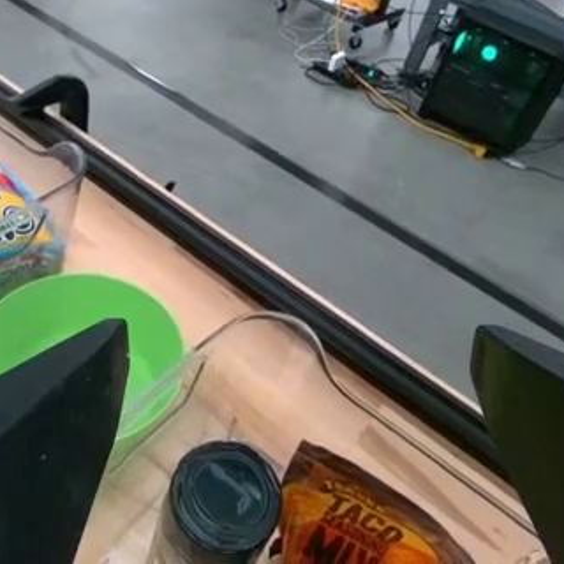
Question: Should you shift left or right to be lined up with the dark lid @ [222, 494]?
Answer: The answer is left.

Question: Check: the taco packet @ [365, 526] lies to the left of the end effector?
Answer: no

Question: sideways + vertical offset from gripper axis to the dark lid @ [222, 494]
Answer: Move the gripper 2.1 cm left and 11.0 cm down.

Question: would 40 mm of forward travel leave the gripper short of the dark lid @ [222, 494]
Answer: yes

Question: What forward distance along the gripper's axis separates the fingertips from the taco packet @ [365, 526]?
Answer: About 9.8 cm, forward only.

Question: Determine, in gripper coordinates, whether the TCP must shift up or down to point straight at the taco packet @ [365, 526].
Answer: Shift down.

